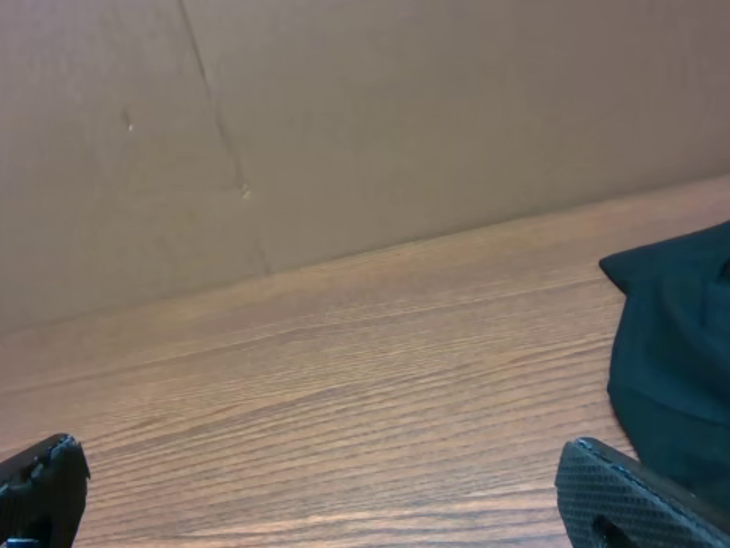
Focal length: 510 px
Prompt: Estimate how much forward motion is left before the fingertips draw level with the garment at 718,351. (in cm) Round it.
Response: 20

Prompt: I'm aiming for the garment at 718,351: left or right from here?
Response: right

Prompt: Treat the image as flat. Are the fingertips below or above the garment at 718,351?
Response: below

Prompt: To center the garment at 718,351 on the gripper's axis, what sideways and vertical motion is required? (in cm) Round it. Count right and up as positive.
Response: 25, -10

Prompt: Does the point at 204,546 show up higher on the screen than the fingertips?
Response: no

